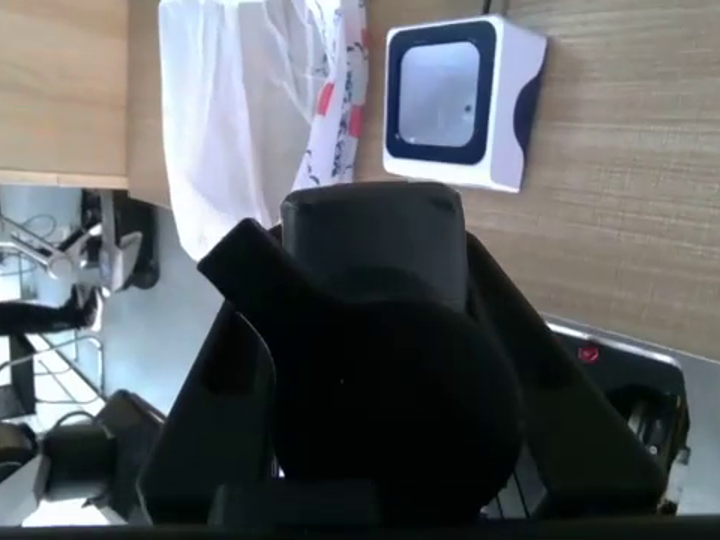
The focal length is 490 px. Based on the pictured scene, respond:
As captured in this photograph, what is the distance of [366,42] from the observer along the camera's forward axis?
0.45 m

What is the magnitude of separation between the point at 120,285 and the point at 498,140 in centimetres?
228.0

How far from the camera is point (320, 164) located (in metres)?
0.42

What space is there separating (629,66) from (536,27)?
0.07 meters

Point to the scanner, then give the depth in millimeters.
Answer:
(456,92), 334 millimeters

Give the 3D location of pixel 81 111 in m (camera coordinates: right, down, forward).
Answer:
(-0.455, -0.260, 0.768)

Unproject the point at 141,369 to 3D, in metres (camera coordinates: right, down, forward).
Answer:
(-1.183, 0.542, 2.580)

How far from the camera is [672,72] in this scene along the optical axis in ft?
1.01

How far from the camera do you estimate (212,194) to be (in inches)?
21.00

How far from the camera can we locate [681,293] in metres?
0.31

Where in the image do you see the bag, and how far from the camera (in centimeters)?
(242, 128), 55.7 centimeters

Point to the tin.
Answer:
[383,353]

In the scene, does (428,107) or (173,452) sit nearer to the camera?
(173,452)

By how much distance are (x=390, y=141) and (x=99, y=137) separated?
0.64 meters

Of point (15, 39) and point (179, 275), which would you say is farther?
point (179, 275)

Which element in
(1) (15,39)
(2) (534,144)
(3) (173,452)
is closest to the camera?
(3) (173,452)

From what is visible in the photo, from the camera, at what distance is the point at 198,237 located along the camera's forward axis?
51.8 centimetres

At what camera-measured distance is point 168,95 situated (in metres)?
0.51

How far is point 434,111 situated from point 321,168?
0.12m

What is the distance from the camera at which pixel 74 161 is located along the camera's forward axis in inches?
30.72
